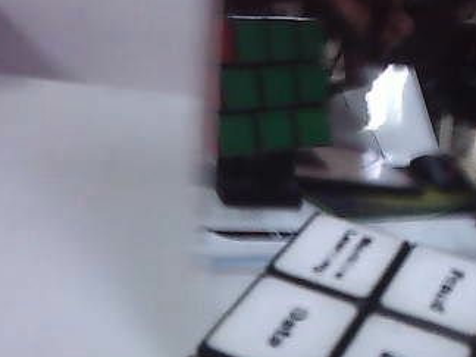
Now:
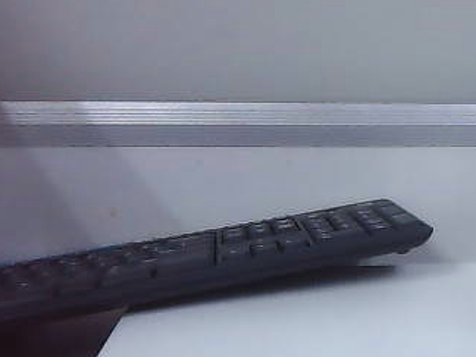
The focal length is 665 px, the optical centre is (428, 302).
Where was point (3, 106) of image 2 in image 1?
out of view
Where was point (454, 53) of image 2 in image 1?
out of view
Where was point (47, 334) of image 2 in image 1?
out of view
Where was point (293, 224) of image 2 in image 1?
out of view
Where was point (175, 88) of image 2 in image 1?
out of view
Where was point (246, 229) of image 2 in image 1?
out of view
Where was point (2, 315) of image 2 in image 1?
out of view
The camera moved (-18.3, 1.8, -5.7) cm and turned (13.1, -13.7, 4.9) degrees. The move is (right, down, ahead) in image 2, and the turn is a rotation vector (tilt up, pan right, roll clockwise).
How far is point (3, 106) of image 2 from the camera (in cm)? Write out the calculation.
Same point in image 1: out of view, so can't triangulate
Depth ~ 55.8 cm
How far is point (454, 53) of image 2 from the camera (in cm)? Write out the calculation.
Same point in image 1: out of view, so can't triangulate
Depth ~ 59.1 cm
